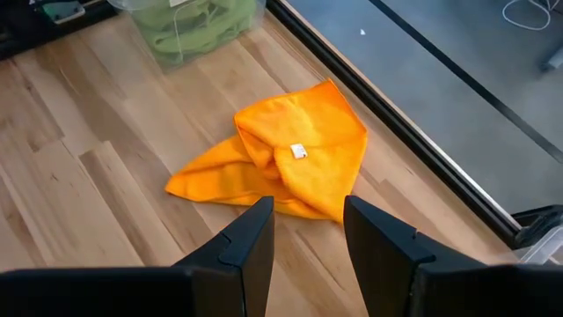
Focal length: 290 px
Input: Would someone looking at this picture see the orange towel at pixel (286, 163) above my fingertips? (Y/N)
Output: Y
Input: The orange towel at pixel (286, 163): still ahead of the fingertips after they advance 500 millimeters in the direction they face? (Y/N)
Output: N
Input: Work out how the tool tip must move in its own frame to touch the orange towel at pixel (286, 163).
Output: 12 millimeters left, 82 millimeters down and 254 millimeters forward
